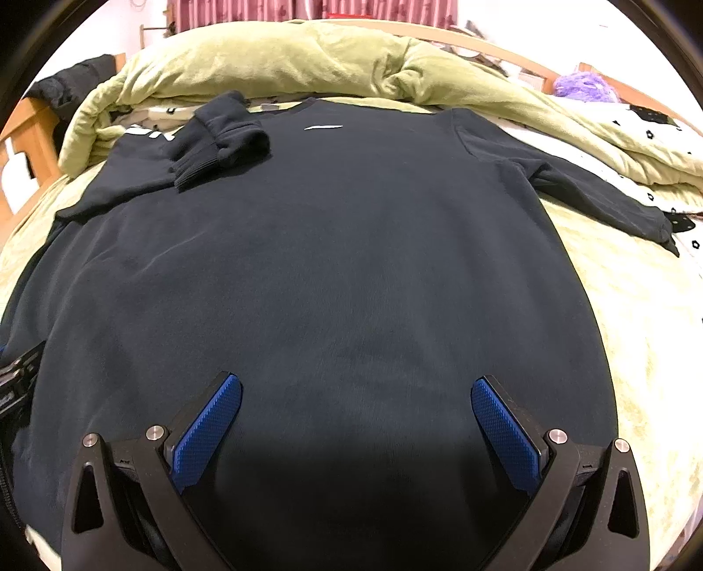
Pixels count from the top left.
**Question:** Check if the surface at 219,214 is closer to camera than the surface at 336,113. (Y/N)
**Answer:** Y.

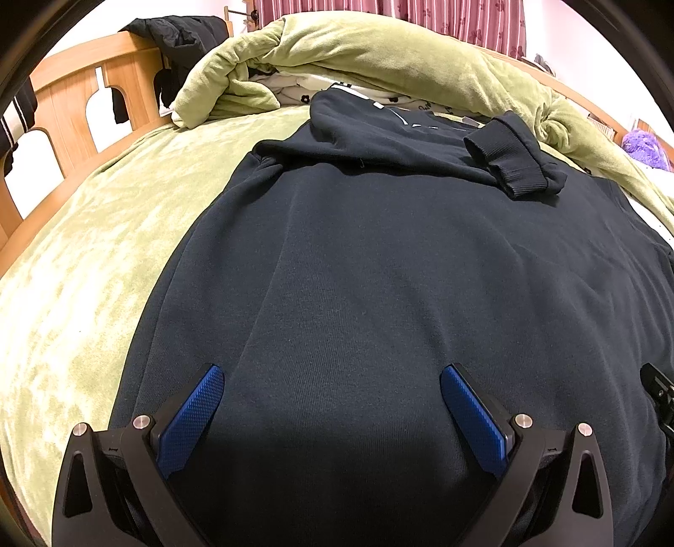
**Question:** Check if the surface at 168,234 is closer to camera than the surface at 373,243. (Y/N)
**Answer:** N.

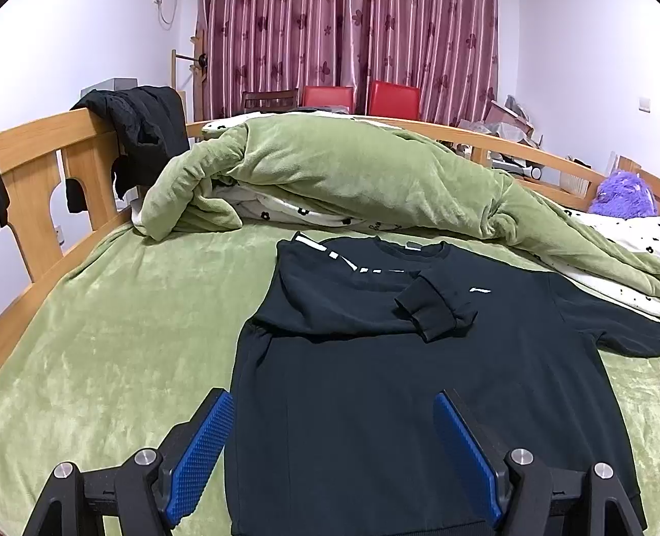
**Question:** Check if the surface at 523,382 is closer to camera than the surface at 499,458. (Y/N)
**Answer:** N.

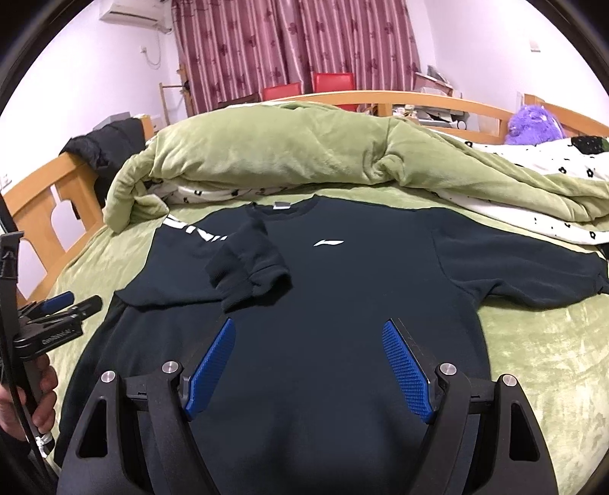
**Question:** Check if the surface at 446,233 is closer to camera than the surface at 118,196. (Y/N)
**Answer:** Y.

